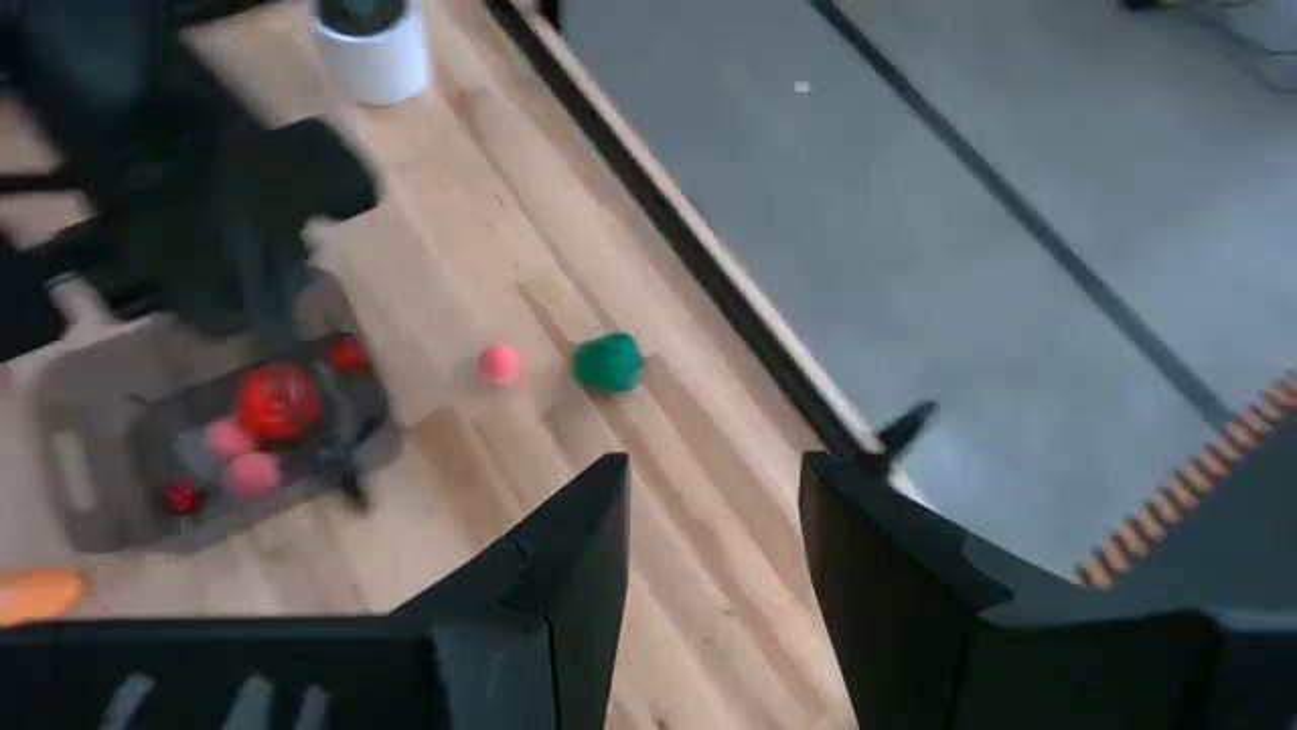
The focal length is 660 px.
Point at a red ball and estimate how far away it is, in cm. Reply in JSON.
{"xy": [276, 408], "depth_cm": 46.2}
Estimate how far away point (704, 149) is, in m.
1.791
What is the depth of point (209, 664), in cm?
3.6
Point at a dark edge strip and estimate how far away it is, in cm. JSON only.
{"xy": [1182, 378], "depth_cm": 167.7}
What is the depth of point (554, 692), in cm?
6.0
